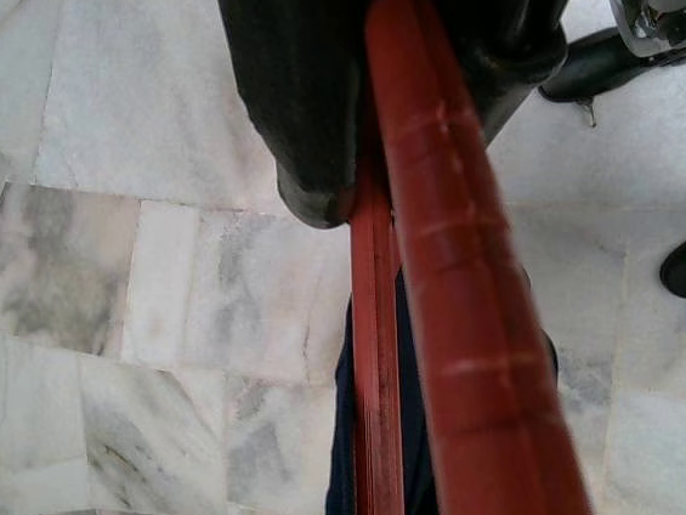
<question>What's the depth of point (114, 51) in this frame in cm? Roughly is fine. Write numbers in words.</question>
<answer>Seventy-five centimetres</answer>
<question>I'd like to know which is nearer the camera: point (600, 397) or point (41, 509).</question>
<answer>Point (600, 397)</answer>
<question>How far from the camera would you say point (674, 423) is in cm? Roughly is fine. Write numbers in words.</question>
<answer>Sixty-four centimetres</answer>
<question>Depth to point (253, 315), please. [cm] Roughly is fine. Write numbers in words.</question>
<answer>Seventy-seven centimetres</answer>
